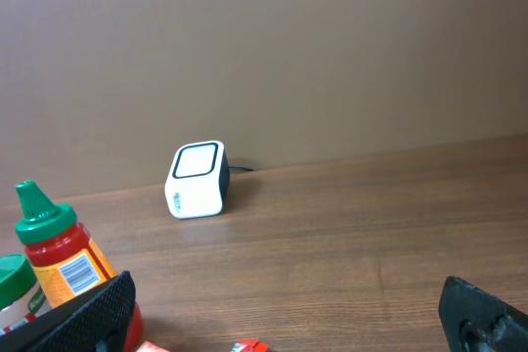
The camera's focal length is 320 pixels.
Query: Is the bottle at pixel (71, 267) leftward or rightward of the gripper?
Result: left
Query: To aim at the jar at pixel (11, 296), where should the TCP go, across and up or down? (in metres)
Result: left by 0.255 m, down by 0.151 m
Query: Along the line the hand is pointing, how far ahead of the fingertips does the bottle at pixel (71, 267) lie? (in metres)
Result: 0.128 m
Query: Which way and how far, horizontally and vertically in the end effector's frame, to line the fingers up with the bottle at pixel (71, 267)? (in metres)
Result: left by 0.175 m, down by 0.103 m
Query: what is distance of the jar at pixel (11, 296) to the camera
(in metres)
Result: 0.290 m
